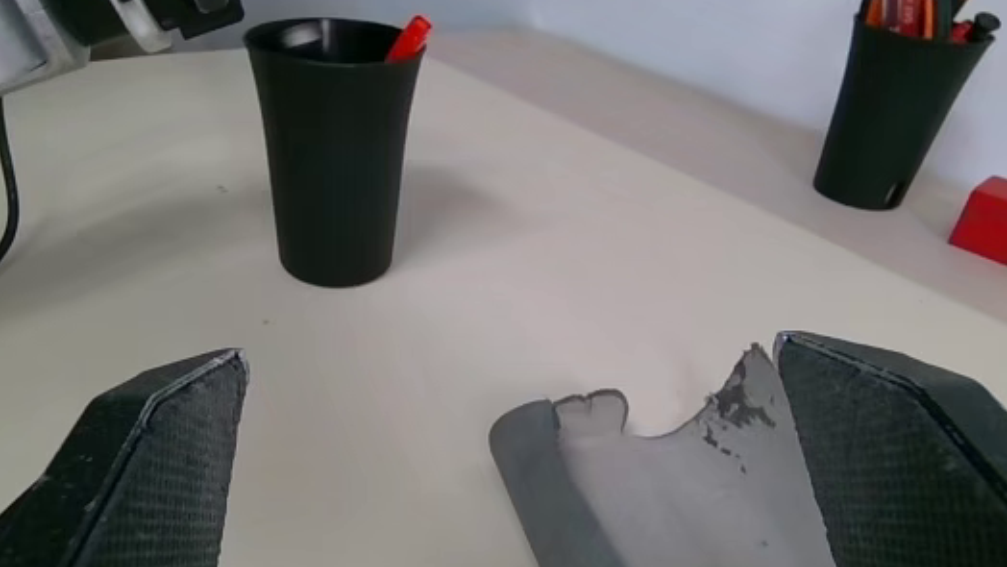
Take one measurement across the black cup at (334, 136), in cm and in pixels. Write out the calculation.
Physical size ≈ 12.7 cm
Edge pixels: (334, 20), (334, 287)
Size in the image = 287 - 20 = 267 px
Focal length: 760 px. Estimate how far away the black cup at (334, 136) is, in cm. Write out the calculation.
Depth = focal length × physical size / size in the image = 760 × 12.7 / 267 = 36.1 cm
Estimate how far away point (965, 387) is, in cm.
7.4
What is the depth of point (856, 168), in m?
0.50
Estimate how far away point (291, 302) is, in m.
0.36
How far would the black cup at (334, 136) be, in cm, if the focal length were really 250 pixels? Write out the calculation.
Depth = focal length × physical size / size in the image = 250 × 12.7 / 267 = 11.9 cm
